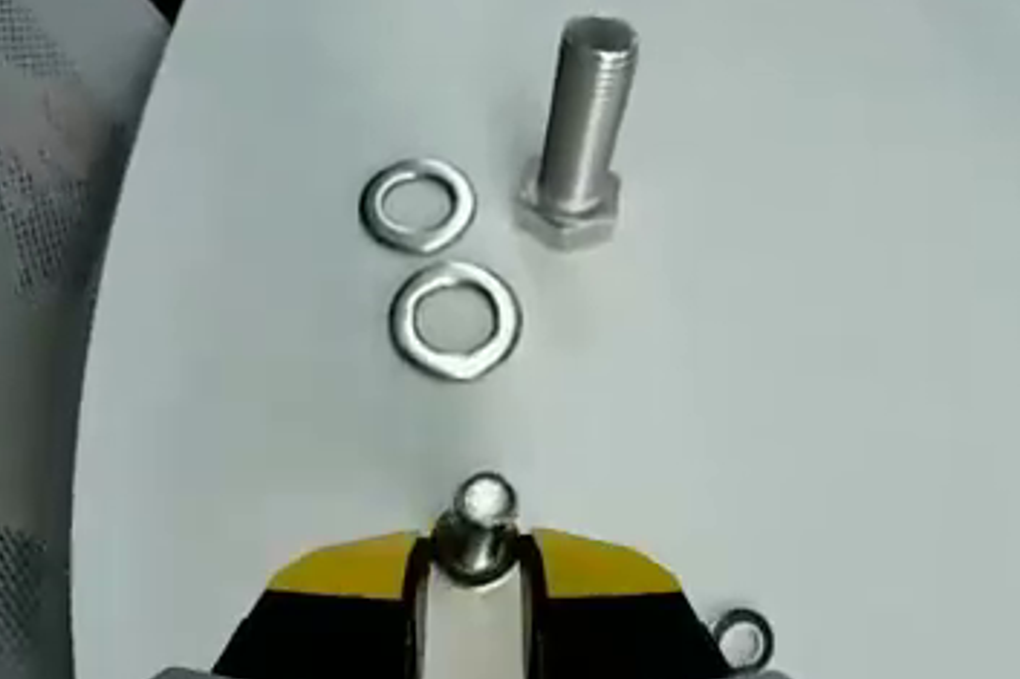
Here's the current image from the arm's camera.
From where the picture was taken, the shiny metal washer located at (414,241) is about 180 millimetres away.
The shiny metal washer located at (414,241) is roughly 35 millimetres across.
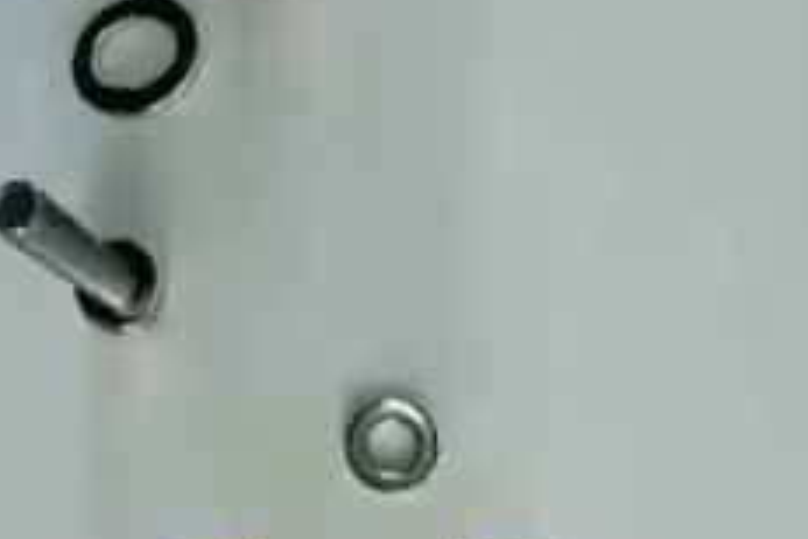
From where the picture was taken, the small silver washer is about 150 millimetres away.
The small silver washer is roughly 18 millimetres across.
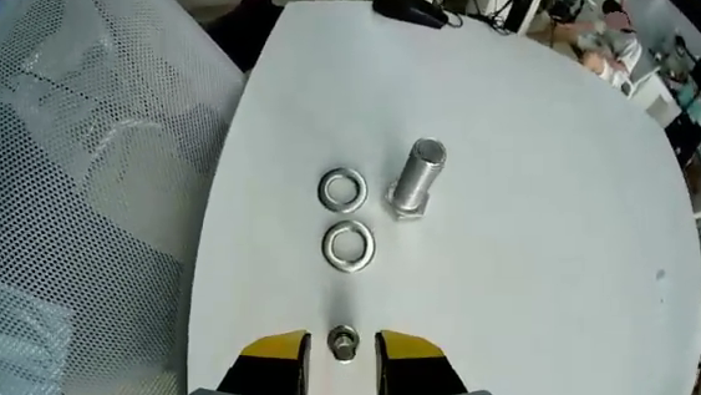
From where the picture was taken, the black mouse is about 275 millimetres away.
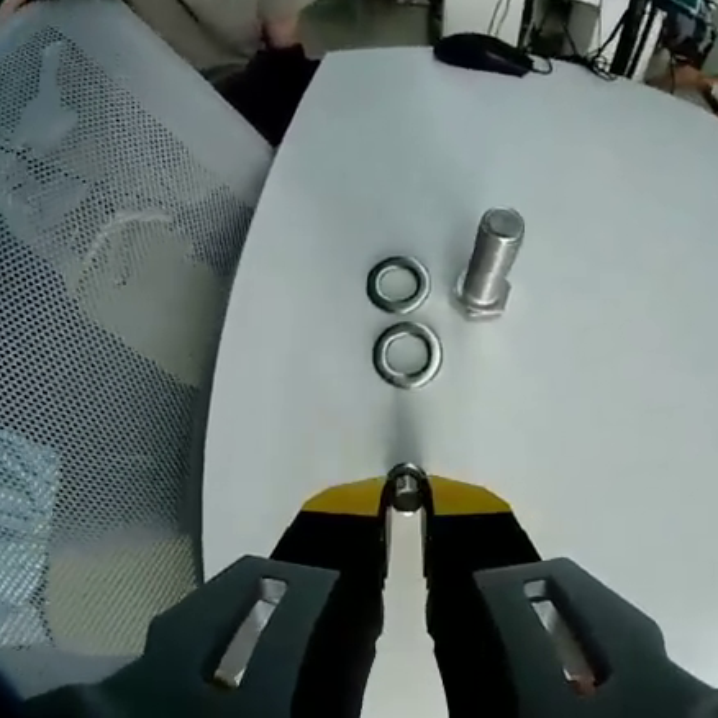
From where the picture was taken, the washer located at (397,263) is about 201 millimetres away.
